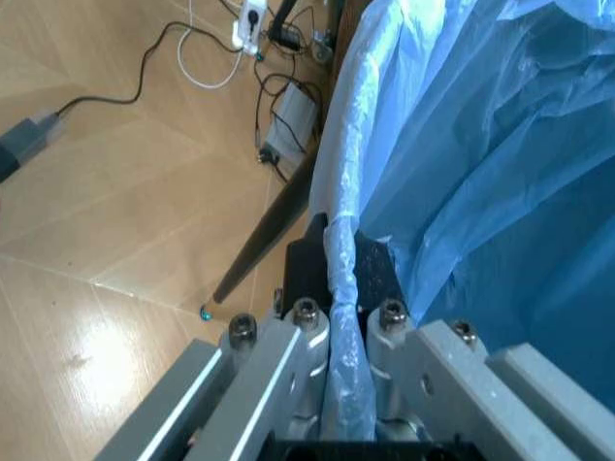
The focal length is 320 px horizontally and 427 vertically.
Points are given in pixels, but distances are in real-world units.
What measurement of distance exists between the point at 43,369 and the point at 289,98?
0.91 metres

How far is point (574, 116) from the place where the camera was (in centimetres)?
18.9

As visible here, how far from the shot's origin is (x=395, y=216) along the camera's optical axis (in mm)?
243

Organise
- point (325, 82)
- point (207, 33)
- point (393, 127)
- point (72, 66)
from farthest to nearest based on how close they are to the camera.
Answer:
point (325, 82) > point (207, 33) > point (72, 66) > point (393, 127)

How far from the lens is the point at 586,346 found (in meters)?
0.21

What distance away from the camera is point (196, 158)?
0.96 meters

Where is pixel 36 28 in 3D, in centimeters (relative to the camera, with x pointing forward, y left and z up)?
(84.8, 73.3, 40.9)

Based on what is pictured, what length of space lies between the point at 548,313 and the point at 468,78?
0.451 feet

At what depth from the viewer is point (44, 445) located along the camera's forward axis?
62.1 centimetres

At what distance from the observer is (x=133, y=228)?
0.82m

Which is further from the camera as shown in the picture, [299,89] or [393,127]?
[299,89]

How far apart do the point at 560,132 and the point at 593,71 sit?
2.8 cm

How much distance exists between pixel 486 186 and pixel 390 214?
0.07 m

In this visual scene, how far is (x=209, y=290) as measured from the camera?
2.821ft

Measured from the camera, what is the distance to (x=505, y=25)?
0.17 metres

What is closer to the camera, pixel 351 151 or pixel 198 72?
pixel 351 151

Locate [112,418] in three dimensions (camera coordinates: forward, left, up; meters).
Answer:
(0.681, 0.428, -0.309)

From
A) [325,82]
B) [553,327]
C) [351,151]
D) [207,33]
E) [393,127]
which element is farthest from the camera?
[325,82]

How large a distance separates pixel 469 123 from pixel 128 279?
0.81 m

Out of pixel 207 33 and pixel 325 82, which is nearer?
pixel 207 33

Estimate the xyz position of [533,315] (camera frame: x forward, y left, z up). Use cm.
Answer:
(22.8, -16.4, -4.6)

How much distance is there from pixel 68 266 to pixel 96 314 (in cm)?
10.8

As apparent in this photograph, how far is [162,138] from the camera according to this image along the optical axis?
0.93m
